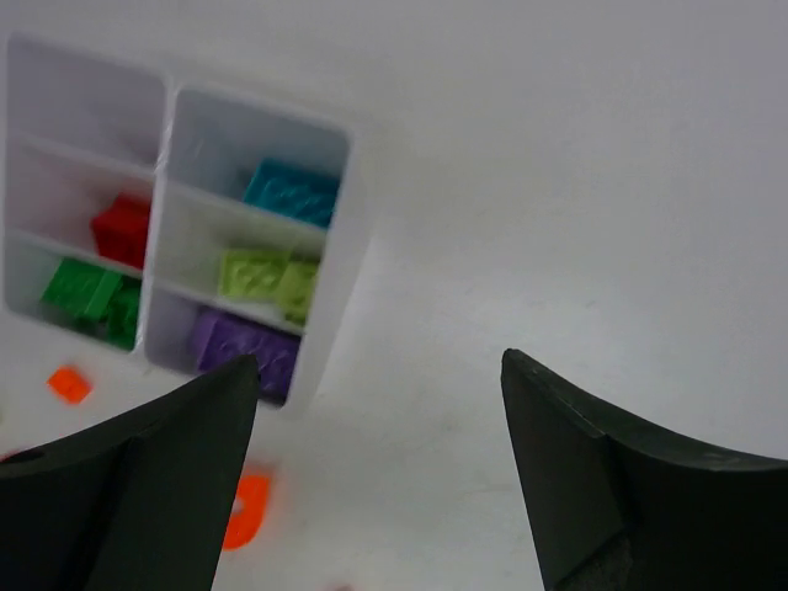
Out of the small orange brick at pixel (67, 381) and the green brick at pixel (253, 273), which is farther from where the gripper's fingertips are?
The small orange brick.
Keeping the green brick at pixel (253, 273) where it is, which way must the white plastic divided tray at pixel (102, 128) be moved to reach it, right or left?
Right.
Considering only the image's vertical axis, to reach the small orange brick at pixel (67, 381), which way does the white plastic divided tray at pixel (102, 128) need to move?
Down.
